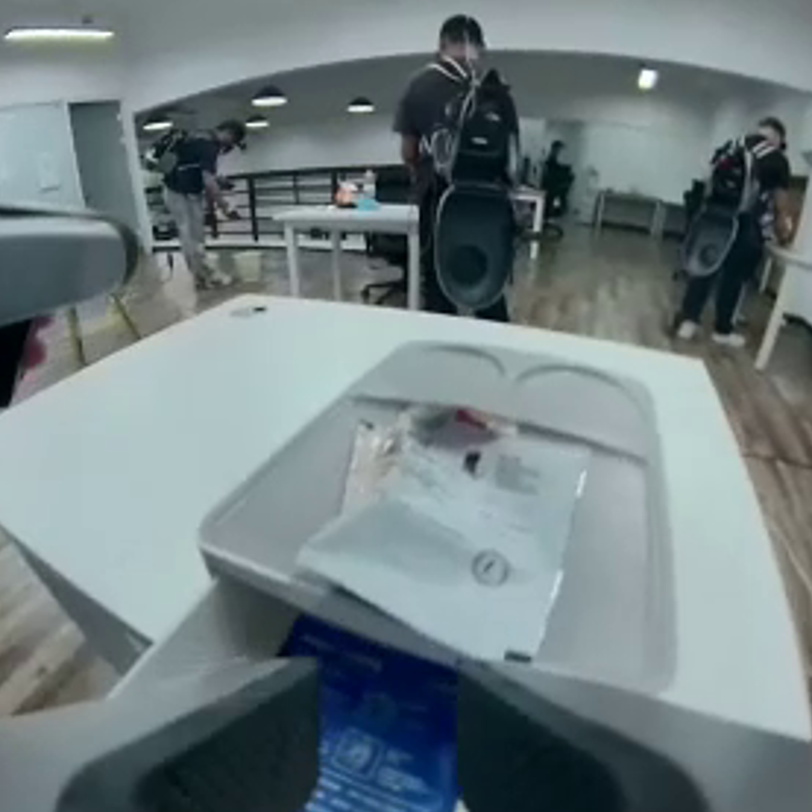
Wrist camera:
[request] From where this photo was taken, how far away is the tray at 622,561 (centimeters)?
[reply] The tray at 622,561 sits about 16.8 cm away.
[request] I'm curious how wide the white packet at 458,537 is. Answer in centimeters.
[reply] The white packet at 458,537: about 8.7 cm.
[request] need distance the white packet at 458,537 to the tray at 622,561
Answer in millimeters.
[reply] Just about 71 mm.
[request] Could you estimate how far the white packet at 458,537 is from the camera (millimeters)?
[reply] Roughly 166 mm.
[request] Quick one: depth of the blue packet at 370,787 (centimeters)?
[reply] About 15.1 cm.
